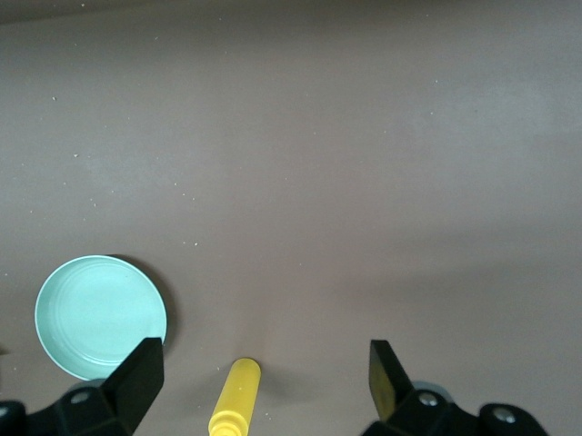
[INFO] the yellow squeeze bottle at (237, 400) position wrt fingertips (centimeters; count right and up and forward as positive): [-5.7, -20.0, 25.8]
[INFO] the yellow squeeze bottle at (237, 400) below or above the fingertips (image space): below
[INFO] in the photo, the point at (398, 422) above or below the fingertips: below
